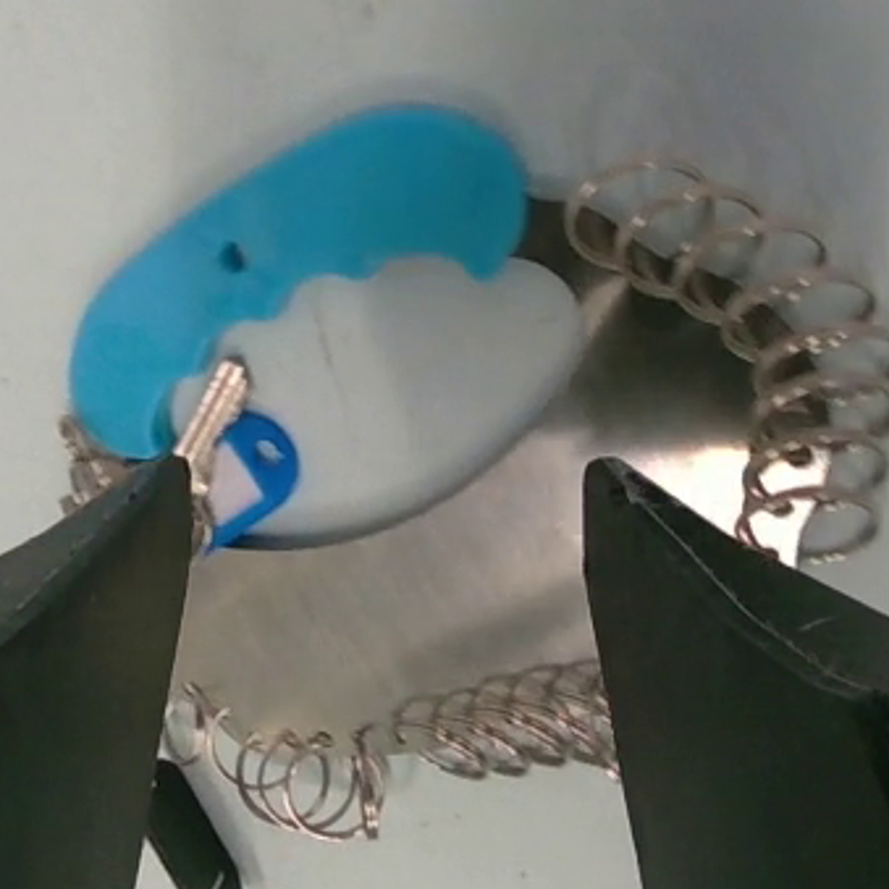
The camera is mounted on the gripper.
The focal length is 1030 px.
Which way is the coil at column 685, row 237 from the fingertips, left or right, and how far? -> Right: 4.9 centimetres.
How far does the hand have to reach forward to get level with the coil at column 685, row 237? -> 4.0 centimetres.
